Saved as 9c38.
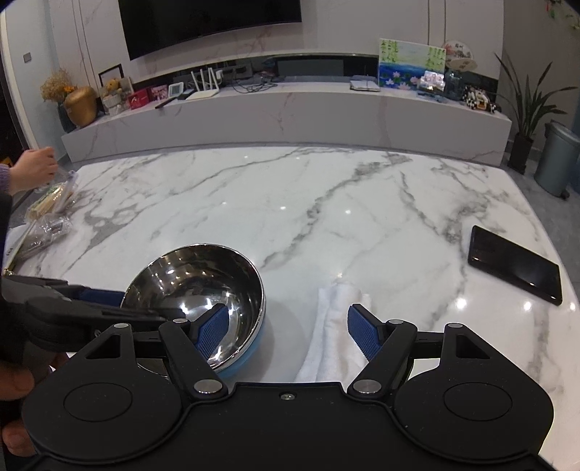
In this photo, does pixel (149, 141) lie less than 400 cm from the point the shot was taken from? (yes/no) Yes
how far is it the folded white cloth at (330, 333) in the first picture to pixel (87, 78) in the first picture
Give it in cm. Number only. 267.1
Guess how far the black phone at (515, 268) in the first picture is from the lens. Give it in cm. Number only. 25.8
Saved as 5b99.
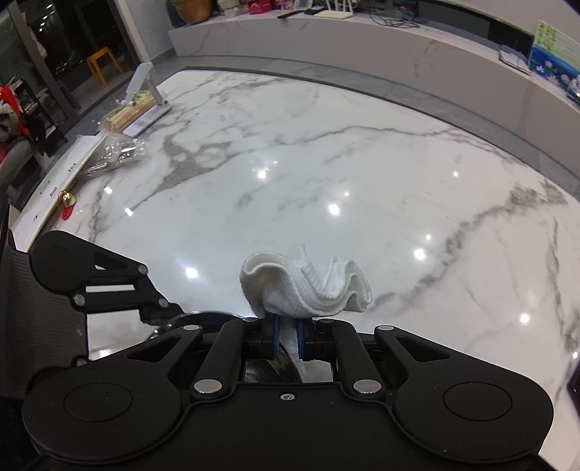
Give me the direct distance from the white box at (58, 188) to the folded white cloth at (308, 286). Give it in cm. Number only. 53.6
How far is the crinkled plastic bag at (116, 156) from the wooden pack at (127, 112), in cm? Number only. 15.7
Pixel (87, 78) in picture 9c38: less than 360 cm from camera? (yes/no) Yes
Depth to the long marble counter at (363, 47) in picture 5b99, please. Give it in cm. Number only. 107.1
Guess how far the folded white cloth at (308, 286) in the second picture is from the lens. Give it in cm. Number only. 10.5
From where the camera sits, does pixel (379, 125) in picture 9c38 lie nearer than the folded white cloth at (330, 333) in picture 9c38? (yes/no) No
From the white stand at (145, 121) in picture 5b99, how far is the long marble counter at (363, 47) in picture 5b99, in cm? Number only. 116.6
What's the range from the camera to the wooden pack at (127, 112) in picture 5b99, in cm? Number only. 46.1
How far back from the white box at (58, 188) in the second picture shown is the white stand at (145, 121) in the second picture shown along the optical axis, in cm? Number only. 9.0
